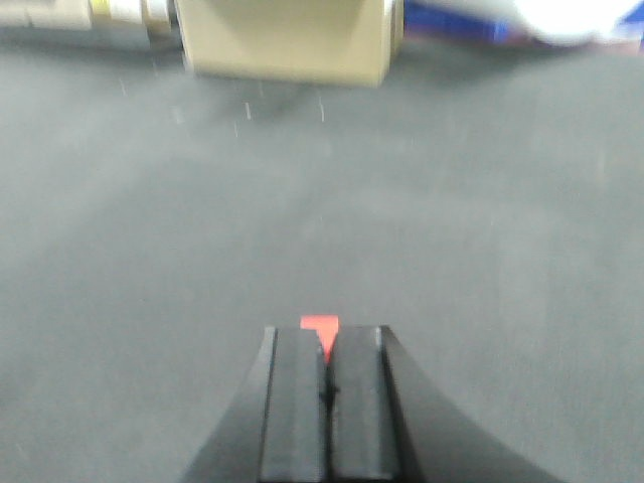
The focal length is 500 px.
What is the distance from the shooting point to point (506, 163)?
73.5 centimetres

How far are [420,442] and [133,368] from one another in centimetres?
44.0

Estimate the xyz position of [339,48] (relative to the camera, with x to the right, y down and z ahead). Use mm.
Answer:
(35, -353, 1003)

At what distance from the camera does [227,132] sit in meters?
0.876

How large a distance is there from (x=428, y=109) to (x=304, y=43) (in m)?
0.299

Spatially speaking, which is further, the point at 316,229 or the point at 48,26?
the point at 48,26

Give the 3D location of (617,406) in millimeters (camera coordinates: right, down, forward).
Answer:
(238, 146, 405)

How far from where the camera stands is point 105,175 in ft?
2.531

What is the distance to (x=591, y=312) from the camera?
19.21 inches

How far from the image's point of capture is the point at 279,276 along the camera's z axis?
1.824ft

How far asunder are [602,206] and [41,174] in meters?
0.807

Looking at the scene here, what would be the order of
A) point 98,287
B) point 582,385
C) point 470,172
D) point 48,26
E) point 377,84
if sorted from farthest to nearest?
point 48,26
point 377,84
point 470,172
point 98,287
point 582,385

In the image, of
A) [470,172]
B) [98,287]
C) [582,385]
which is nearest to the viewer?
[582,385]

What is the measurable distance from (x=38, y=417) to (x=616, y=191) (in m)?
0.697

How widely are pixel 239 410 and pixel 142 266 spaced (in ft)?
1.749

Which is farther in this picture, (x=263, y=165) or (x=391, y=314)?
(x=263, y=165)

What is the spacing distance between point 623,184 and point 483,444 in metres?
0.710

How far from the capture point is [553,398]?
413mm

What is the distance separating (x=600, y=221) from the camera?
0.607 m

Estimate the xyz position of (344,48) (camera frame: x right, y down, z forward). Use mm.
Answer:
(45, -352, 1000)

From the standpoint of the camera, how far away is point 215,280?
1.826 feet

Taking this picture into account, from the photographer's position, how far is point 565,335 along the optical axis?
46.6cm

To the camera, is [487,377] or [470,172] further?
[470,172]
